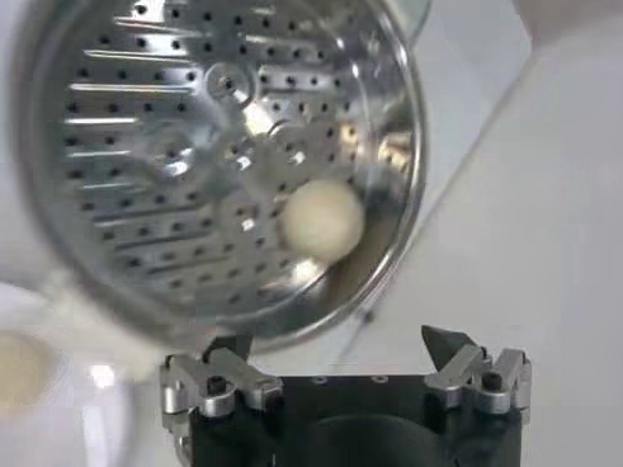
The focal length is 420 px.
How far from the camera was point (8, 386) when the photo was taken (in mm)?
410

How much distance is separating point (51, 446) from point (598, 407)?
528 millimetres

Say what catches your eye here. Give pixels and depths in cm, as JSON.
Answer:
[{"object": "plate", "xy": [102, 419], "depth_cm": 43.9}, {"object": "steamer", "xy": [216, 165], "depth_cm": 34.7}]

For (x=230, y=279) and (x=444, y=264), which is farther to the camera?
(x=444, y=264)

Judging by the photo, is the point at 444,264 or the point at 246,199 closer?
the point at 246,199

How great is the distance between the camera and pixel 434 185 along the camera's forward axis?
65.2cm

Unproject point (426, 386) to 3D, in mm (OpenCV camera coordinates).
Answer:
(44, 58, 155)

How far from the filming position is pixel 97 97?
0.987ft

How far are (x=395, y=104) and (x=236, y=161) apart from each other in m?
0.15

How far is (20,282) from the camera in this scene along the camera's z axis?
1.352ft

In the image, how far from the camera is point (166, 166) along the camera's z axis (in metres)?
0.33

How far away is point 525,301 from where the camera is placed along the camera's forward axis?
18.19 inches

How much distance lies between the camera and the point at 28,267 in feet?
1.36

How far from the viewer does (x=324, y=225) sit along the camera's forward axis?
14.48 inches

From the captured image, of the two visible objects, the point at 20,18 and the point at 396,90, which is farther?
the point at 396,90

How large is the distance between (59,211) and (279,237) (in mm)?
172

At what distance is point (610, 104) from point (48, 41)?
2.076ft

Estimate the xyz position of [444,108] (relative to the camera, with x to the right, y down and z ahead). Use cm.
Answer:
(20.7, -19.4, 64.7)
